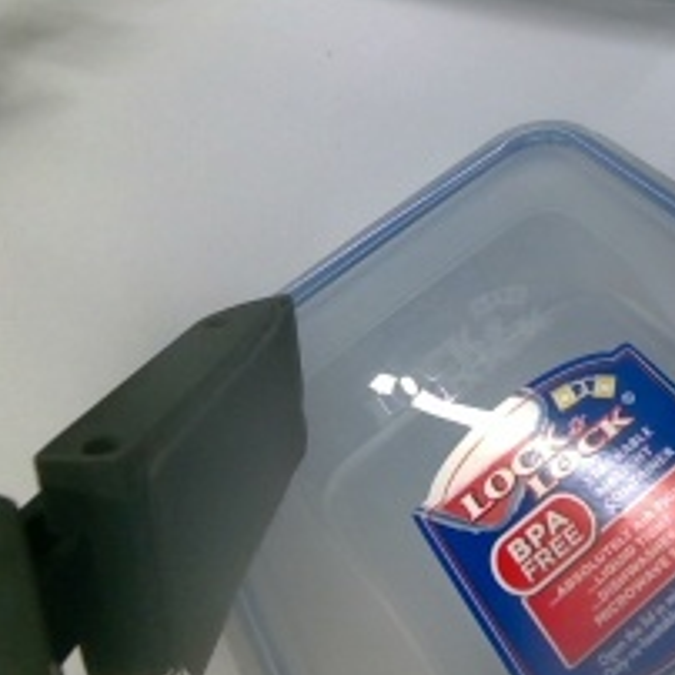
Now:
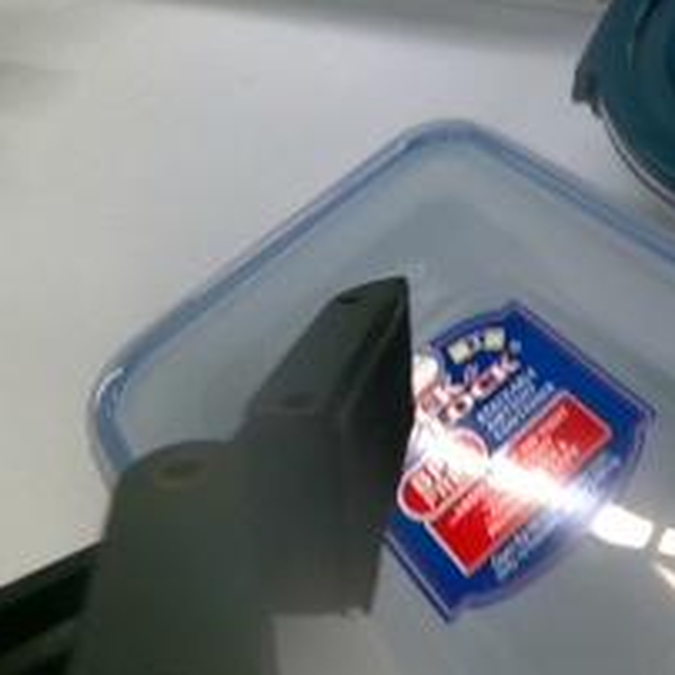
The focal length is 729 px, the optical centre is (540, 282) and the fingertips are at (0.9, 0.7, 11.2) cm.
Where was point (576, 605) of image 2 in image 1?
out of view
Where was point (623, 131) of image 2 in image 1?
out of view
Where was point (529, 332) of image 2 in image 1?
[645, 383]
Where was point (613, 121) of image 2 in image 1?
out of view
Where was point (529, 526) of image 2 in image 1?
[643, 619]
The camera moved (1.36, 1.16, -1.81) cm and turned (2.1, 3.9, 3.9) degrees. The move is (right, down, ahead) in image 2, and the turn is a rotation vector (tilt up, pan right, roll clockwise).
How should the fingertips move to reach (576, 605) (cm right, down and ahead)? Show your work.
In image 1: out of view, so can't triangulate
Estimated depth ≈ 12.9 cm
Right of the camera = (x − centre x) × depth ÷ focal length = (576 − 540) × 12.9 ÷ 729 = 0.6 cm
Down from the camera = (y − centre y) × depth ÷ focal length = (605 − 282) × 12.9 ÷ 729 = 5.7 cm
Offset = (right, down, depth) − fingertips = (0.6, 5.7, 12.9) − (0.9, 0.7, 11.2) = (-0.3, 5.0, 1.7) cm
Is that point where the fingertips would close? no
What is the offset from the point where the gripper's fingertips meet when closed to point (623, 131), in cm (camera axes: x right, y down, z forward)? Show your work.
In image 1: out of view, so can't triangulate
Estimated depth ≈ 18.6 cm
Right of the camera = (x − centre x) × depth ÷ focal length = (623 − 540) × 18.6 ÷ 729 = 2.1 cm
Down from the camera = (y − centre y) × depth ÷ focal length = (131 − 282) × 18.6 ÷ 729 = -3.9 cm
Offset = (right, down, depth) − fingertips = (2.1, -3.9, 18.6) − (0.9, 0.7, 11.2) = (1.2, -4.6, 7.4) cm
Is that point where the fingertips would close? no
